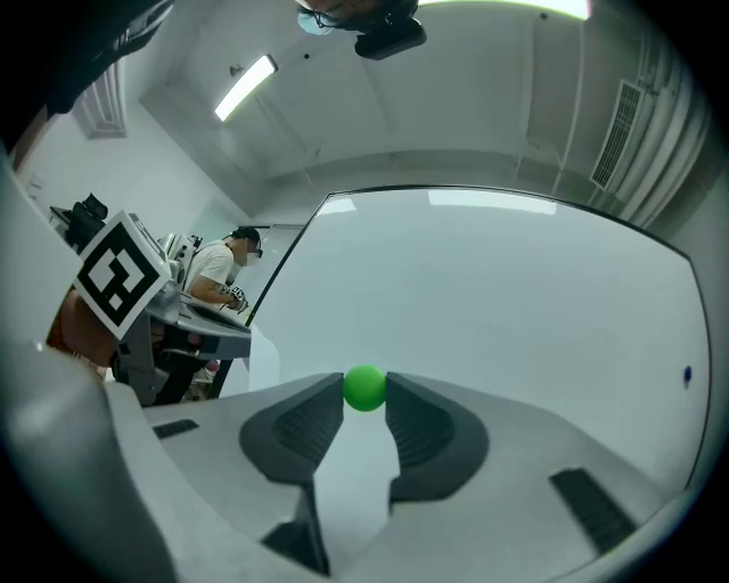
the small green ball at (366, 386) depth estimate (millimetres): 104
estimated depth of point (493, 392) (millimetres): 164
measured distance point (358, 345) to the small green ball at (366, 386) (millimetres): 159
